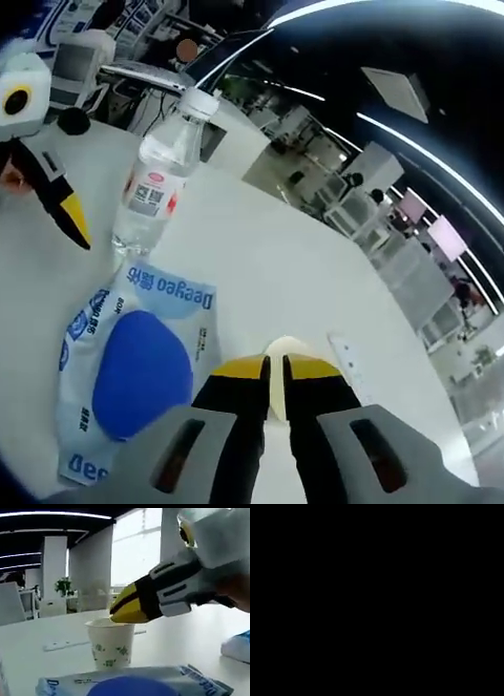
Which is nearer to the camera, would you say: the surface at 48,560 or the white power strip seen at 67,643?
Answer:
white power strip seen at 67,643
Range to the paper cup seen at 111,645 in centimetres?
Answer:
26.2
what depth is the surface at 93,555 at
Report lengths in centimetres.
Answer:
565.0
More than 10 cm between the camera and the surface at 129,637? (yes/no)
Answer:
yes
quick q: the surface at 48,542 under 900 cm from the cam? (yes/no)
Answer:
yes
